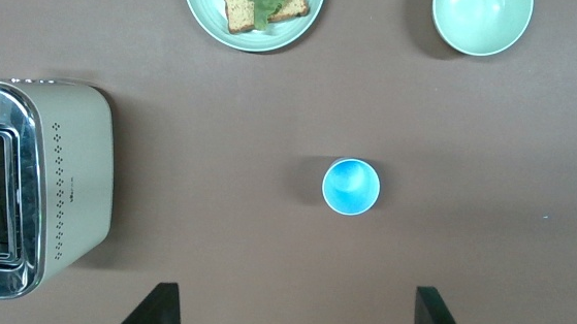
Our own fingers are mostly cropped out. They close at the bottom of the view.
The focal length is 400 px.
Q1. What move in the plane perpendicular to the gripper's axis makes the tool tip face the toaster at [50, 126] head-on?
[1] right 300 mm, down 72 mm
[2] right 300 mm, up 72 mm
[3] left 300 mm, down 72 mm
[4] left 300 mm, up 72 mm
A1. 4

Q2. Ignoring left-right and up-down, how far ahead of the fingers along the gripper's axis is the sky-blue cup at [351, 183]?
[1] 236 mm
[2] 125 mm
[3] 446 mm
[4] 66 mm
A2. 3

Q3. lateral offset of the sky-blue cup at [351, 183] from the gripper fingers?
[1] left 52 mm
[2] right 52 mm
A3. 2

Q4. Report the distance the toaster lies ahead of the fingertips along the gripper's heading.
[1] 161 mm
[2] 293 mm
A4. 2

